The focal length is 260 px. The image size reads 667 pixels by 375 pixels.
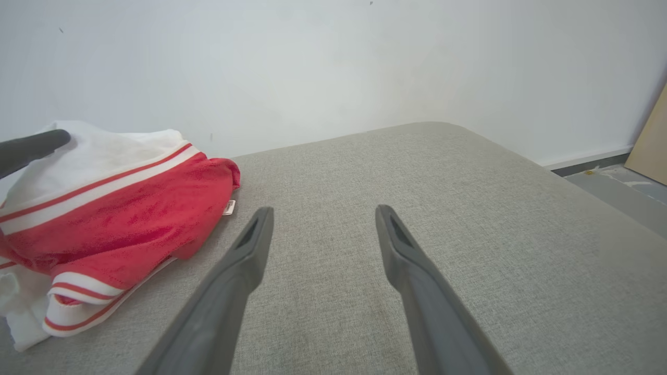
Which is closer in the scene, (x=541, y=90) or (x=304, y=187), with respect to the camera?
(x=304, y=187)

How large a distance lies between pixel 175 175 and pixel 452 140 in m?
0.363

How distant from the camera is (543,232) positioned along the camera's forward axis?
0.209m

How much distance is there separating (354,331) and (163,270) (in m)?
0.173

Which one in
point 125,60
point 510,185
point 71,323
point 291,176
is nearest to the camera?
point 71,323

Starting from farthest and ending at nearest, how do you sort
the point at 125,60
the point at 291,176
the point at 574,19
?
the point at 574,19
the point at 125,60
the point at 291,176

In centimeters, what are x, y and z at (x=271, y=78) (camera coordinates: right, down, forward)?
(-12.9, -26.5, 51.8)

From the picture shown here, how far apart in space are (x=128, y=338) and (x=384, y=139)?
0.389 meters

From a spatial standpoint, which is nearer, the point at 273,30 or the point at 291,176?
the point at 291,176

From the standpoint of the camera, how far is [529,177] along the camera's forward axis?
27.8cm

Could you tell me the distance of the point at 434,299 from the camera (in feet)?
0.226

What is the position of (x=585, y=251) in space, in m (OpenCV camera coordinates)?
(0.195, 0.034, 0.189)

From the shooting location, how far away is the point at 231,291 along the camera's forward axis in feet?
0.240

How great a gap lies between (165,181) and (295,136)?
15.87 inches

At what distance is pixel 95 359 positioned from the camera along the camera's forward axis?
0.540ft

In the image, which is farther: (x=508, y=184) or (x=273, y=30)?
(x=273, y=30)

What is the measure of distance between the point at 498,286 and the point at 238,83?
1.811 feet

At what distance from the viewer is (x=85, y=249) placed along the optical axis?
0.562ft

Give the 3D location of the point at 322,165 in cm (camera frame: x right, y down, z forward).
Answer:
(-1.6, -5.8, 34.7)

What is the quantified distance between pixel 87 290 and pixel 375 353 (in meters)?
0.194

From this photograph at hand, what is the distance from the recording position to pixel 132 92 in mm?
486

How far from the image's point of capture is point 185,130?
0.540m

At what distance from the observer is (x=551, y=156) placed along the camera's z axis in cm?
74.2
